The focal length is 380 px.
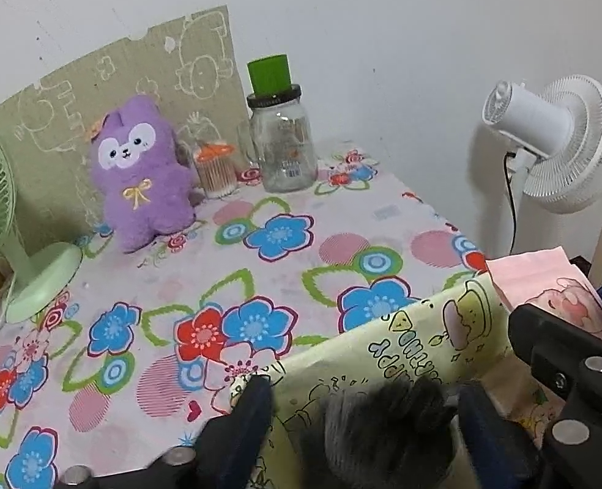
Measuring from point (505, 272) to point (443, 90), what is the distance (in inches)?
25.45

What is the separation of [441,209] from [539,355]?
0.777 m

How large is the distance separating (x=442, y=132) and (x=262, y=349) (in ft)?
1.973

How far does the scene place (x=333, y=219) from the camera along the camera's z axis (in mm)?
449

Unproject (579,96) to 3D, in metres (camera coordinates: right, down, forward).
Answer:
(0.492, -0.294, 0.517)

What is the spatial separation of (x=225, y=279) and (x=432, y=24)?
1.870 ft

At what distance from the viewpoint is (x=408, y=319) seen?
179mm

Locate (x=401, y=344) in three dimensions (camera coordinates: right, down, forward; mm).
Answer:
(51, 51, 182)

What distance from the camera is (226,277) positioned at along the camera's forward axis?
1.313 feet

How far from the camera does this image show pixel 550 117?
1.739 ft

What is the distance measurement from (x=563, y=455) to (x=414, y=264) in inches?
12.64

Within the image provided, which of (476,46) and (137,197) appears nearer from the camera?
(137,197)

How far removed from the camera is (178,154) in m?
0.585

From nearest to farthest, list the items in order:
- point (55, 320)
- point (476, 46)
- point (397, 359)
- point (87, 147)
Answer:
point (397, 359)
point (55, 320)
point (87, 147)
point (476, 46)

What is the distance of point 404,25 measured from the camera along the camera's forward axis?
571 mm

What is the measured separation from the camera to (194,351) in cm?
32.2

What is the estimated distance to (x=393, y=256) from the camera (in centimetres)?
37.0

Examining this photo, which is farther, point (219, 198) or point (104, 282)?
point (219, 198)

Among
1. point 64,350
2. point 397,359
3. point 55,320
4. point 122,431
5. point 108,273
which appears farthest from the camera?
point 108,273

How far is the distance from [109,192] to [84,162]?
13.5 centimetres

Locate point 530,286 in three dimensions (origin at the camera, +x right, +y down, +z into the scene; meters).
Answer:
(0.083, 0.014, 0.118)

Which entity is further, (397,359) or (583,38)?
(583,38)

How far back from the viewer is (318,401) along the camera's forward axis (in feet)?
0.603
